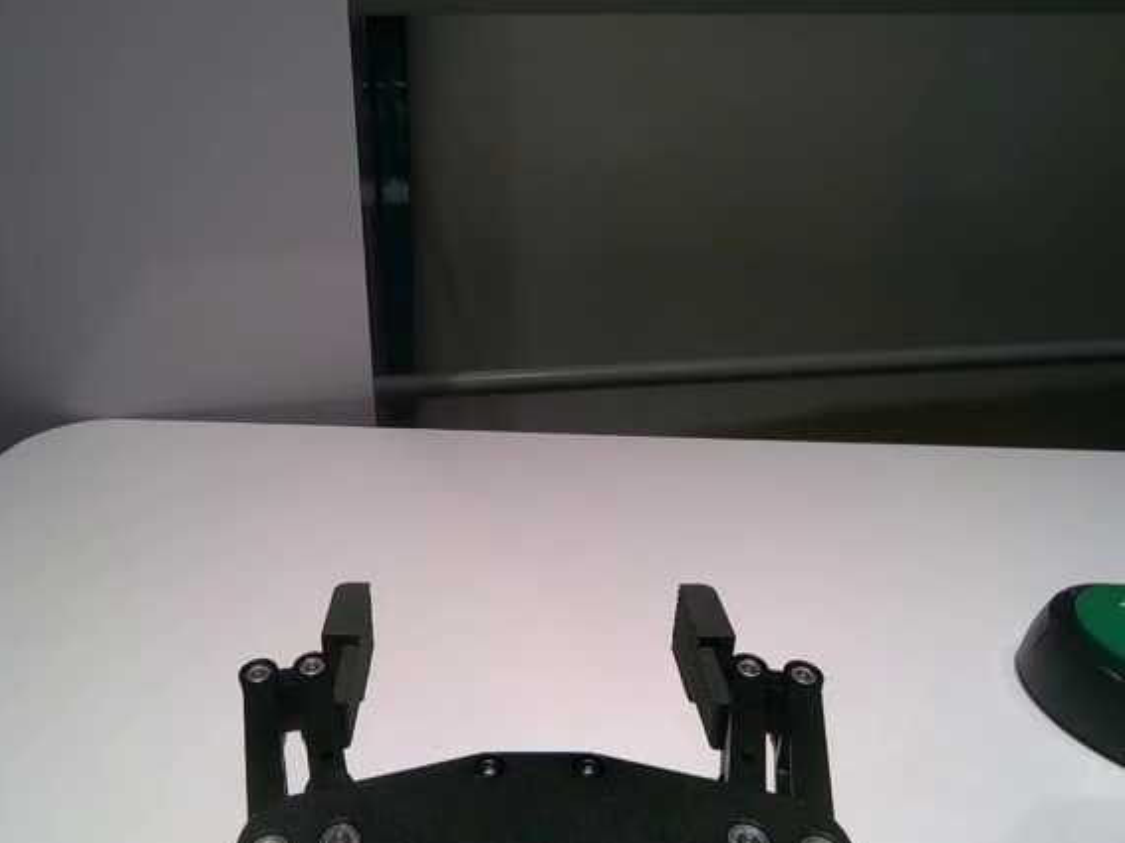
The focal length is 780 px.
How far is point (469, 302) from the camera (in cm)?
95.8
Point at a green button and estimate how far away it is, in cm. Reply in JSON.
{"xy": [1084, 645], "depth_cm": 29.0}
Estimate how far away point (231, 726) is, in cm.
29.6
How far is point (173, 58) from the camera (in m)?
0.49
